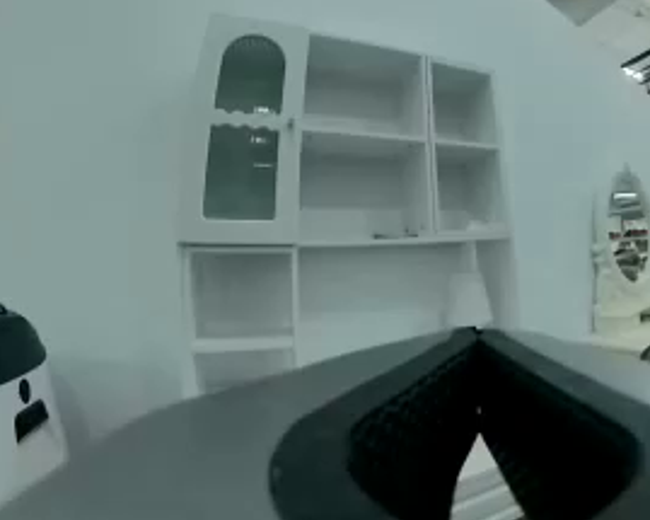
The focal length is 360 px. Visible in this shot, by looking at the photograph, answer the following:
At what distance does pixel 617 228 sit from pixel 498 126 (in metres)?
1.06

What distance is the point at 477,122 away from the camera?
3.985 feet

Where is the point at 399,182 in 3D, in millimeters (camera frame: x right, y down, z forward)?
(261, -274, 1300)

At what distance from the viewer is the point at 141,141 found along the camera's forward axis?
3.943 feet

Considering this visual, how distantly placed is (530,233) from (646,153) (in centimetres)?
120.8

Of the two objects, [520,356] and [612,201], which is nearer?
[520,356]

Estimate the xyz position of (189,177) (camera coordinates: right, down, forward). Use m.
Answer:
(-0.350, -0.192, 0.965)

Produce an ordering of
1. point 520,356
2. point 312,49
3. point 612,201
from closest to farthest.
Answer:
1. point 520,356
2. point 312,49
3. point 612,201

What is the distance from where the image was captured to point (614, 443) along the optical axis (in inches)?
2.16

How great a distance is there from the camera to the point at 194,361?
1047mm

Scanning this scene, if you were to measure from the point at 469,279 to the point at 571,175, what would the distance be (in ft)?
2.86

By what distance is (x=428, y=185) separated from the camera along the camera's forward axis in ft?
3.53

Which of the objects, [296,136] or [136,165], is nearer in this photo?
[296,136]

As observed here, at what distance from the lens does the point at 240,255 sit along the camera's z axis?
123.9 cm

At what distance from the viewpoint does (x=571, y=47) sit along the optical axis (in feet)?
4.96

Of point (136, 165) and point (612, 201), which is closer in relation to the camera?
point (136, 165)

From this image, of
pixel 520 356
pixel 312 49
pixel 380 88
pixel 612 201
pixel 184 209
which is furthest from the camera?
pixel 612 201

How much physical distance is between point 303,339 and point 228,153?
2.066 feet

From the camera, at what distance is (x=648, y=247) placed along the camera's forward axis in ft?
5.04

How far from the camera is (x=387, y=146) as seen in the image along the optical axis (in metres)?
1.14

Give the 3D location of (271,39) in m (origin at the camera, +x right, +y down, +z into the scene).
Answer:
(-0.195, -0.618, 0.987)

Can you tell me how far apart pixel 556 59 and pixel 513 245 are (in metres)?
1.25

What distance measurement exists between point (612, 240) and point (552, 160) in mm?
554
